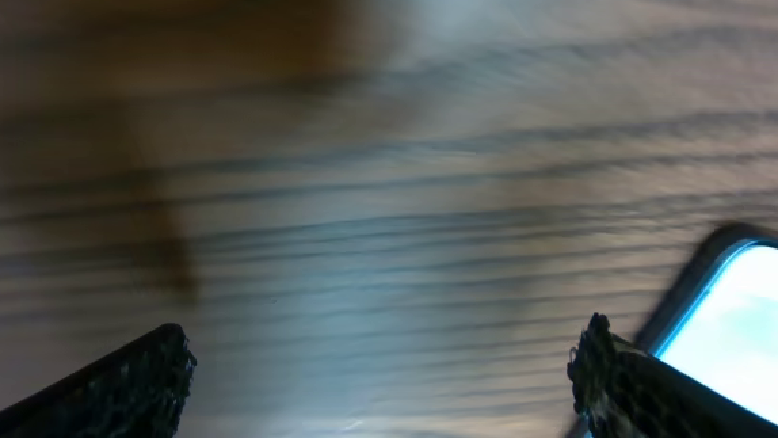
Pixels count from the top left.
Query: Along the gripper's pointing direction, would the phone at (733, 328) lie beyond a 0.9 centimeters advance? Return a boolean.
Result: true
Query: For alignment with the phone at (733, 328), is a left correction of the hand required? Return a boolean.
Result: false
